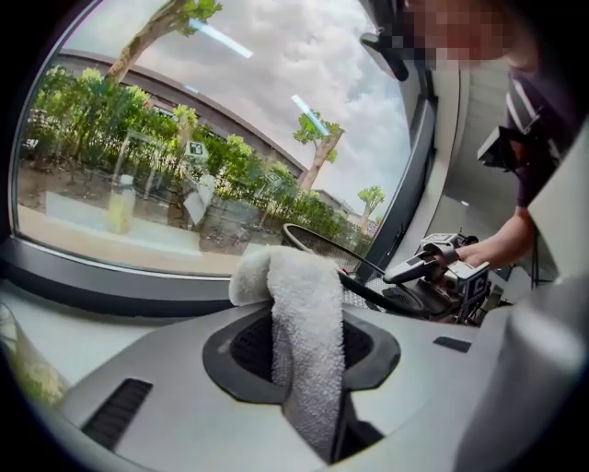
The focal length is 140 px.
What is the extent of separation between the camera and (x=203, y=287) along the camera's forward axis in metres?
0.284

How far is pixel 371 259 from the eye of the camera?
1021 millimetres

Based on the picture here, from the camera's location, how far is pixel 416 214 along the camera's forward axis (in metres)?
1.411

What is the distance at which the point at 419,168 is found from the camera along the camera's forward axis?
81.6 centimetres

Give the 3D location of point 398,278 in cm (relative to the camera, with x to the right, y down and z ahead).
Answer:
(17.4, 7.6, 20.1)

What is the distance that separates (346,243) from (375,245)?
342 millimetres

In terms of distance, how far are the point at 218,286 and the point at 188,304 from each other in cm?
8.9

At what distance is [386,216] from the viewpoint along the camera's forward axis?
94.4 centimetres

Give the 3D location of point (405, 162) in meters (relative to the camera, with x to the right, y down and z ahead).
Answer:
(0.856, -0.563, 0.854)

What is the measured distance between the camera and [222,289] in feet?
1.022

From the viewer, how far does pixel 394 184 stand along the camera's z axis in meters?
0.879

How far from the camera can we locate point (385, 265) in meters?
1.563

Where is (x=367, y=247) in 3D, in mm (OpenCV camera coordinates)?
(561, 101, 1018)

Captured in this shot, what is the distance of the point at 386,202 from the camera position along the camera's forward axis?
91.3 cm
